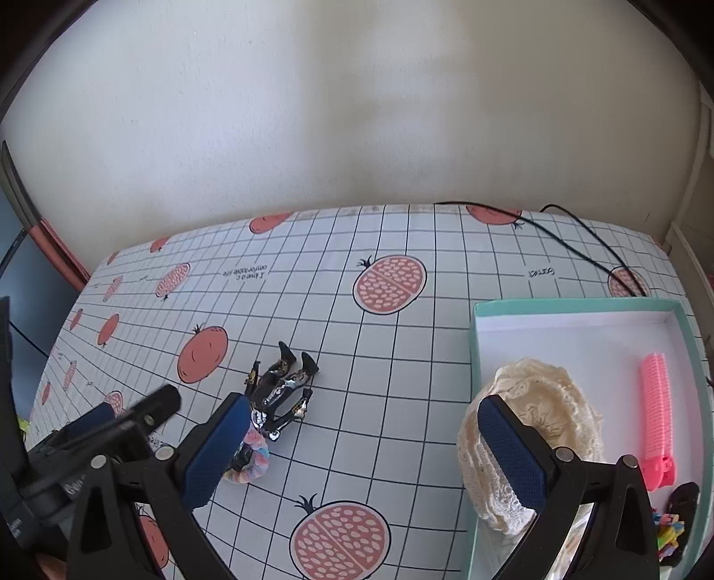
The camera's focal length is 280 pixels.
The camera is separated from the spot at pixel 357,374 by 7.9 inches.
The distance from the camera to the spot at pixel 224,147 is 13.4 inches.
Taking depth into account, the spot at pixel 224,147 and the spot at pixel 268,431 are 16.6 inches apart.
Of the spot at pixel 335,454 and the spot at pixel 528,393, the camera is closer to the spot at pixel 528,393.
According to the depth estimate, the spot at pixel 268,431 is 6.5 inches from the camera.
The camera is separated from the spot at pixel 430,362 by 7.6 inches.
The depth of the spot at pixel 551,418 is 4.3 inches.
